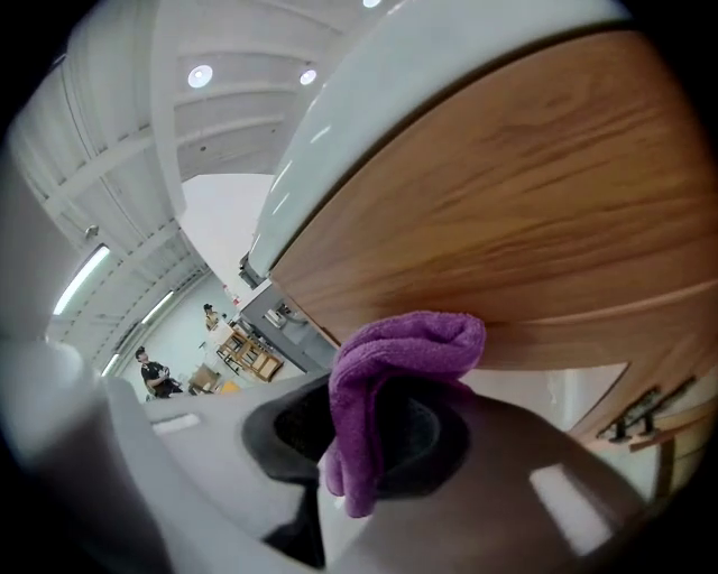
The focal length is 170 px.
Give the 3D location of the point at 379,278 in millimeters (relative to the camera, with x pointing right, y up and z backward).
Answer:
(9, 3, -76)

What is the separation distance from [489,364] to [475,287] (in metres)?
0.058

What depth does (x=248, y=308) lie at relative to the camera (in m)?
0.686

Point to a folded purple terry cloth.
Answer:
(395, 361)

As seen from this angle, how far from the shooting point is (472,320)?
2.83 inches

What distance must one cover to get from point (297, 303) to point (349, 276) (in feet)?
0.292

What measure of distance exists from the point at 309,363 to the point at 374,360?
0.877 metres

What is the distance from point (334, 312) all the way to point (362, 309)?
0.031 metres

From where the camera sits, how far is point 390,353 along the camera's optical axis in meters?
0.072

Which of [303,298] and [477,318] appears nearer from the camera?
[477,318]

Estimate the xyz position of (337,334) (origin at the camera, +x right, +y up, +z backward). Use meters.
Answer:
(-0.022, -0.047, -0.157)

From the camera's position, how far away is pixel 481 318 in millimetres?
68

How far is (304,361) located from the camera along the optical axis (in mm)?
805

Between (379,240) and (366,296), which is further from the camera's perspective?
(366,296)

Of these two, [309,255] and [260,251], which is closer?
[309,255]

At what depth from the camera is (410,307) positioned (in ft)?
0.261

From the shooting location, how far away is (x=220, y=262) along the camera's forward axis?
2244 mm

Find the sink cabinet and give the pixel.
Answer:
(539, 201)

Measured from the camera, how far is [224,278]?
7.314 feet
